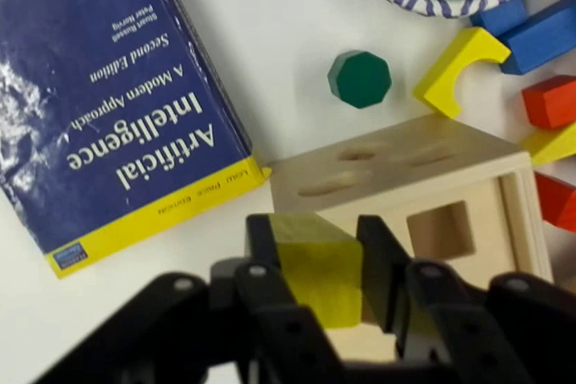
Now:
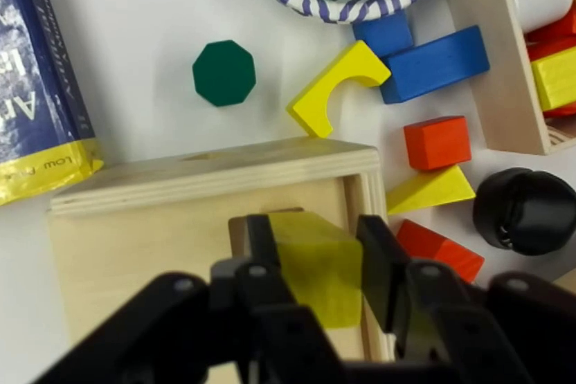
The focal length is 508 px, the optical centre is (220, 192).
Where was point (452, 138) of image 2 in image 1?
[571, 98]
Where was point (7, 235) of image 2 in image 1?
[189, 231]
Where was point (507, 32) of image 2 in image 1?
out of view
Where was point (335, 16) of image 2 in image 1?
[457, 13]
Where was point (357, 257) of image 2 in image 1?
on the gripper
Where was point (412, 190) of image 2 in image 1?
[536, 148]
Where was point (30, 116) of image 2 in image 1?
[210, 143]
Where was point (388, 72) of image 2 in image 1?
[507, 51]
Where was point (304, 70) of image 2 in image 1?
[424, 56]
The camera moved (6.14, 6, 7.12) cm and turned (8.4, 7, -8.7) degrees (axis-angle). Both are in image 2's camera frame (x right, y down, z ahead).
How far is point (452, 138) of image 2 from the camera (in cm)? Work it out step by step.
In image 1: (571, 98)
Lens distortion: small
Corrected for the turn = (571, 98) rotated by (-8.4, -7, 8.7) degrees = (487, 222)
Disparity in y = 222 - 138 = 84 px
Pixels from centre = 222 - 192 = 30 px
Depth = (focal length × move down - pixels from centre × move ahead) / disparity = (508 × 6 - 30 × 7.12) / 84 = (3048 - 213.6) / 84 = 2834.4 / 84 = 33.7 cm
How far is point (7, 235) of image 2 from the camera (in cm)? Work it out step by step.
In image 1: (189, 231)
Lens distortion: small
Corrected for the turn = (189, 231) rotated by (-8.4, -7, 8.7) degrees = (113, 298)
Disparity in x = 113 - 7 = 106 px
Pixels from centre = 113 - 220 = -107 px
Depth = (focal length × move right - pixels from centre × move ahead) / disparity = (508 × 6.14 - (-107) × 7.12) / 106 = (3119.12 - (-761.84)) / 106 = 3880.96 / 106 = 36.6 cm
